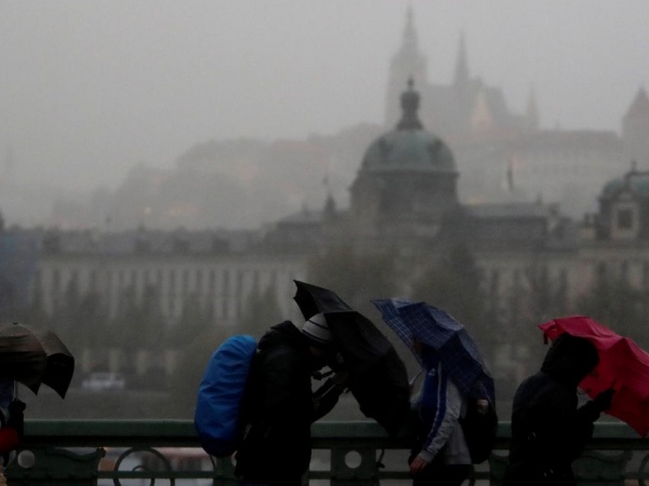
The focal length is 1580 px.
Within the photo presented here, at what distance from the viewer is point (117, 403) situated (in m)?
71.7

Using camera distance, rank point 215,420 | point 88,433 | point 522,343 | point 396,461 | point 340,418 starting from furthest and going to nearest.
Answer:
point 522,343 > point 340,418 > point 396,461 > point 88,433 > point 215,420

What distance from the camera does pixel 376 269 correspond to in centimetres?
7921

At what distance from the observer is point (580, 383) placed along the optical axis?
7690mm

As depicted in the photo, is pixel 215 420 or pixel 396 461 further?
pixel 396 461

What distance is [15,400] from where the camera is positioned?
7067 mm

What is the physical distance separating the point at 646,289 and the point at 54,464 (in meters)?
73.0

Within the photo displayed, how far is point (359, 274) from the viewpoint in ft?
258

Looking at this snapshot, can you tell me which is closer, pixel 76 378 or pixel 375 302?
pixel 375 302

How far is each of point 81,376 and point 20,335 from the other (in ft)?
237

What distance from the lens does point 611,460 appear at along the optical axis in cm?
834

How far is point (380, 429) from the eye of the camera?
8.05 m

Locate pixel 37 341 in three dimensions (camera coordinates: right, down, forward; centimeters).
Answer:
(-129, 44, 706)

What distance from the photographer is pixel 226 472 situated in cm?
813

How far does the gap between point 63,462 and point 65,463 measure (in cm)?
1

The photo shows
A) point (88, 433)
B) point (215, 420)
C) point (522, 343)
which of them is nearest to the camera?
point (215, 420)

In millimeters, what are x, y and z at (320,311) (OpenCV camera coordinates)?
(-17, 306, 7027)

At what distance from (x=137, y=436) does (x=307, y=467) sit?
50.9 inches

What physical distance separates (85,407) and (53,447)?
6240 centimetres

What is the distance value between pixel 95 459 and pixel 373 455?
1.42 metres

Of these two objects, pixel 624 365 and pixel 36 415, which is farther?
pixel 36 415

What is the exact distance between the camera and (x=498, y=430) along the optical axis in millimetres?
8180

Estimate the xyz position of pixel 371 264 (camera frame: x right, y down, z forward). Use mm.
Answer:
(2381, 1067, 79960)
